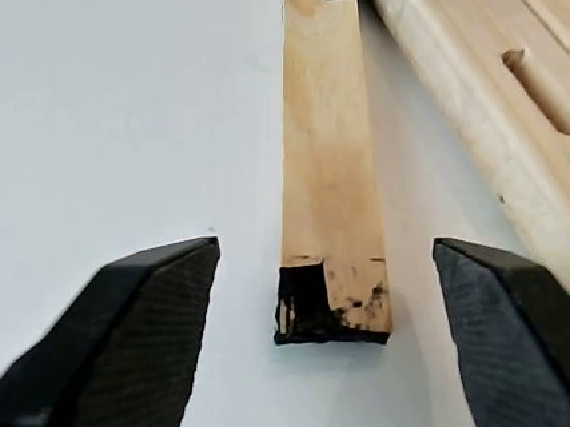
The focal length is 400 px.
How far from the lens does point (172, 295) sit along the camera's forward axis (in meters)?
0.08

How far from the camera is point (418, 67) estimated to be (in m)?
0.13

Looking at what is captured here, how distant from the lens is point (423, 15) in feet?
0.39

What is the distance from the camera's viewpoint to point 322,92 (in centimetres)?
12.0

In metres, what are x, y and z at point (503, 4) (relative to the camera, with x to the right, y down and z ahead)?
(0.065, -0.062, 0.117)

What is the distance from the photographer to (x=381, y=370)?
3.81 inches

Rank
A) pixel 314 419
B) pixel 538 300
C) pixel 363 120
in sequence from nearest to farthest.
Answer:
pixel 538 300, pixel 314 419, pixel 363 120

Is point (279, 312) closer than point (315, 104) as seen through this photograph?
Yes

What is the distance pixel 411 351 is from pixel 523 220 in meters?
0.04

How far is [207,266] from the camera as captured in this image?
0.09 meters

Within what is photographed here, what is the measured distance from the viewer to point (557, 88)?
101 mm

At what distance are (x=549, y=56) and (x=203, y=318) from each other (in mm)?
112

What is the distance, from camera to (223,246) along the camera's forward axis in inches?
4.37

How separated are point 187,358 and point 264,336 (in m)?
0.03

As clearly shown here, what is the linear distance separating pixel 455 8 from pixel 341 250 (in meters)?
0.08

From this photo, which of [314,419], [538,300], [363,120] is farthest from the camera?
[363,120]

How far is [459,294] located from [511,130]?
0.05 m

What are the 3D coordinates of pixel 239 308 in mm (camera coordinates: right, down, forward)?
(-11, 24, 103)

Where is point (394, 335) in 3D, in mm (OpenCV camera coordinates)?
(28, 32, 102)

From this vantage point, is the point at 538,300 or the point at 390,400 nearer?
the point at 538,300

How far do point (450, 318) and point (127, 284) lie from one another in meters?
0.06

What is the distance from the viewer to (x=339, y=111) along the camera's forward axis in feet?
0.38

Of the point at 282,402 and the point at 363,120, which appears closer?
the point at 282,402
